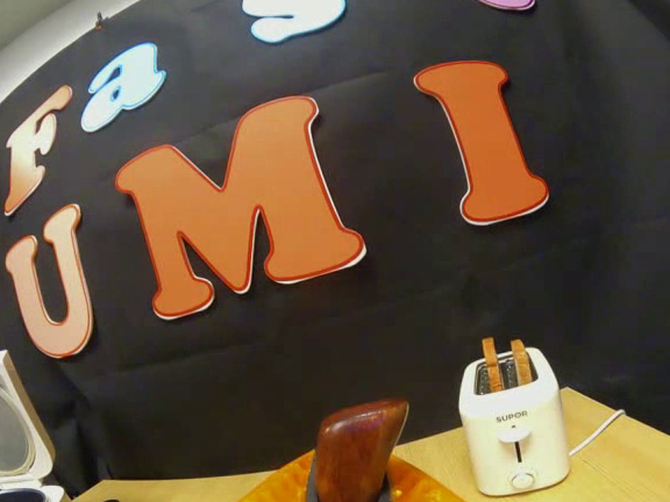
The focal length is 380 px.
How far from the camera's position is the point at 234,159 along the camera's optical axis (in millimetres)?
537

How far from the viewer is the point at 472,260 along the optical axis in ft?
1.723

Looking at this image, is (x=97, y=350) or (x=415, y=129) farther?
(x=97, y=350)

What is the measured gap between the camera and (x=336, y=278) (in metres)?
0.535

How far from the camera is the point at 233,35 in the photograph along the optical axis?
0.570 m

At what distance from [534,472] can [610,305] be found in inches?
14.21

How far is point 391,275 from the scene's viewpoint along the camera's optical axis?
0.532 meters

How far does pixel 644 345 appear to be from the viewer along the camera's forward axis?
1.485 ft

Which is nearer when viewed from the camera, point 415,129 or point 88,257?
point 415,129

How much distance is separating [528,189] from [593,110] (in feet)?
0.738

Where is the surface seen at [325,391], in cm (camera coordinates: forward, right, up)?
(55.8, -1.7, -25.4)

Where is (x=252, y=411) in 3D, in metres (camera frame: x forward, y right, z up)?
(0.569, -0.142, -0.308)

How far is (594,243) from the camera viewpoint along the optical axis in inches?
20.05

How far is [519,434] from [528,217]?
13.96 inches

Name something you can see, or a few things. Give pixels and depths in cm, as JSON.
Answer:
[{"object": "wooden spoon", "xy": [356, 466], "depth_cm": 8.5}, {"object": "white toaster", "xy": [513, 434], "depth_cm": 32.6}]

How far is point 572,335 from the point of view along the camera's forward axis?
1.745 ft

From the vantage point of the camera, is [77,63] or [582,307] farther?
[77,63]

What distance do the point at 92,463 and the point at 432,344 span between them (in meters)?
0.924
